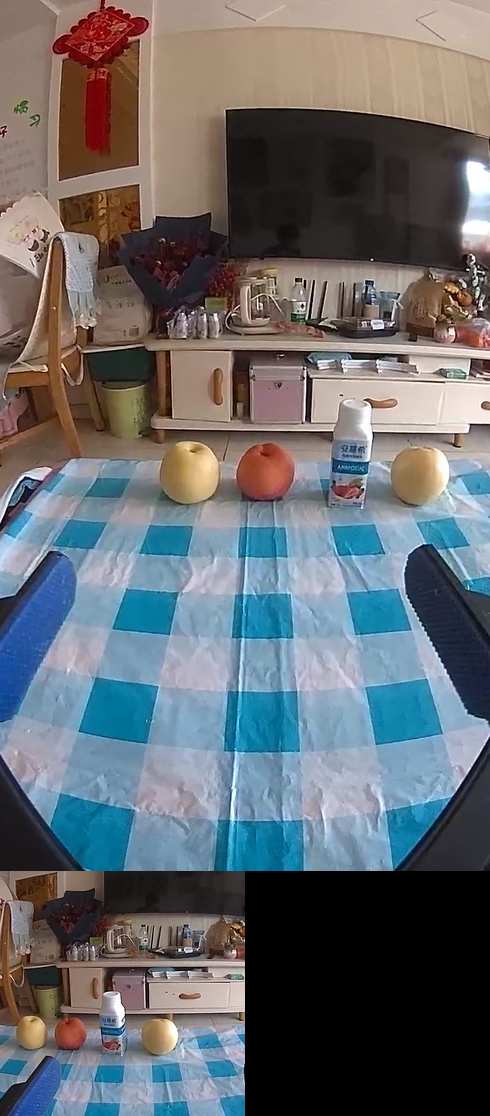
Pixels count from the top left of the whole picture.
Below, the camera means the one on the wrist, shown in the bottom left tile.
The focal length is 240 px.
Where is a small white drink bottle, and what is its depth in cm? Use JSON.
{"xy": [113, 1023], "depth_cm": 47.7}
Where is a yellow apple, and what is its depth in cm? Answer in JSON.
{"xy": [31, 1032], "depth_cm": 48.5}
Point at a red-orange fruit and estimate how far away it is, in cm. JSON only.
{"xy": [70, 1033], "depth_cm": 49.9}
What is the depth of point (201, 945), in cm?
173.4
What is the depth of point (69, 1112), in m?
0.33
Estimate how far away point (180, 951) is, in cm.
156.8
